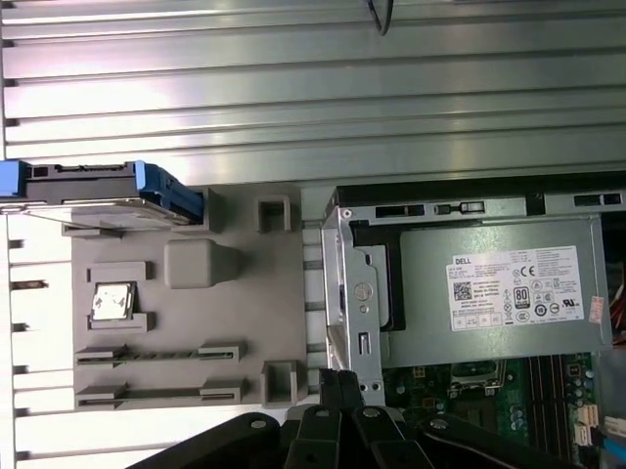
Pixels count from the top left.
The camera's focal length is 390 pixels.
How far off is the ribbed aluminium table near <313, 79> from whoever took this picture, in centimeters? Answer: About 38.5 cm.
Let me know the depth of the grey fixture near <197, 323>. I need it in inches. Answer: That's 14.2 in.
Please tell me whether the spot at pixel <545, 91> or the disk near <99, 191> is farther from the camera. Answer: The spot at pixel <545, 91> is farther.
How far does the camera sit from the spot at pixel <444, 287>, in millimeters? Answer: 218 mm from the camera.
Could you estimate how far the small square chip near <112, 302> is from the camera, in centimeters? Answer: Roughly 35.1 cm from the viewpoint.
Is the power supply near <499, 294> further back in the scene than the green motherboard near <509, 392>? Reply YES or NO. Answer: NO
